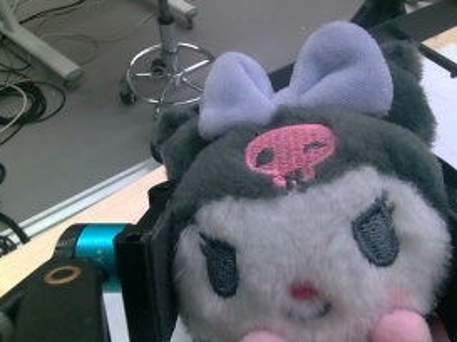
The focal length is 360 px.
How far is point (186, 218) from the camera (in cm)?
8.3
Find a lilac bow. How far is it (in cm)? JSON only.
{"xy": [340, 77], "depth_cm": 8.9}
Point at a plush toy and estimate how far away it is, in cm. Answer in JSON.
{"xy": [308, 205], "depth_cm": 7.4}
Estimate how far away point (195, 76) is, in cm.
136.4
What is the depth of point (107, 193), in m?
1.091
